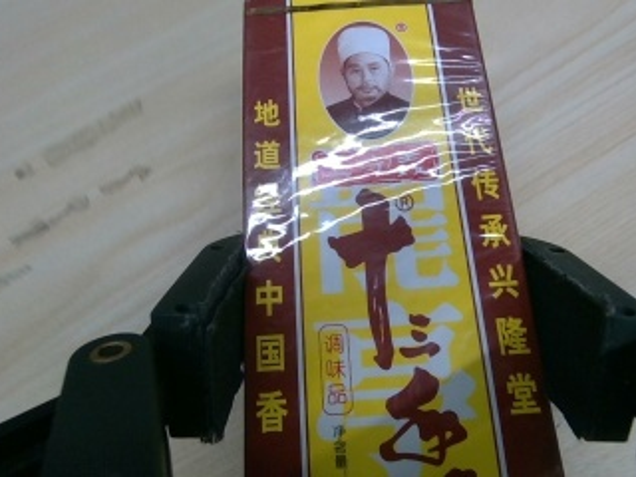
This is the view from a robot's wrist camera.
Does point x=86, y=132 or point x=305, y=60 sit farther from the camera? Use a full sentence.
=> Checking point x=86, y=132 against point x=305, y=60, the farther from the camera turns out to be point x=86, y=132.
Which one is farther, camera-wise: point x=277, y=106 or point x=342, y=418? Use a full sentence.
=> Between point x=277, y=106 and point x=342, y=418, the one lying at greater depth is point x=277, y=106.
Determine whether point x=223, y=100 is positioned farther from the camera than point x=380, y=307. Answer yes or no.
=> yes
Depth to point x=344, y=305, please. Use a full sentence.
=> The depth of point x=344, y=305 is 3.0 inches.
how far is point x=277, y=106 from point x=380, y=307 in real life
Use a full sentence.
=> A string stretched from point x=380, y=307 to point x=277, y=106 would measure 1.8 inches.
